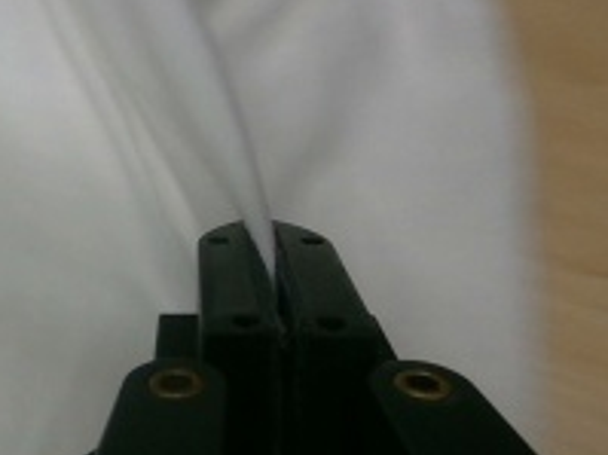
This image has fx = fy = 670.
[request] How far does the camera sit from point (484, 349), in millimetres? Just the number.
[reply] 137
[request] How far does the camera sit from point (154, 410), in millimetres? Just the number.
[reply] 65
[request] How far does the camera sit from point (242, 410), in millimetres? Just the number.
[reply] 79
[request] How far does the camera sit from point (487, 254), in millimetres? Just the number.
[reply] 158
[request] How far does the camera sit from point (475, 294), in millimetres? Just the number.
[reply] 149
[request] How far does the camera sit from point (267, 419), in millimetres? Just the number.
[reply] 80
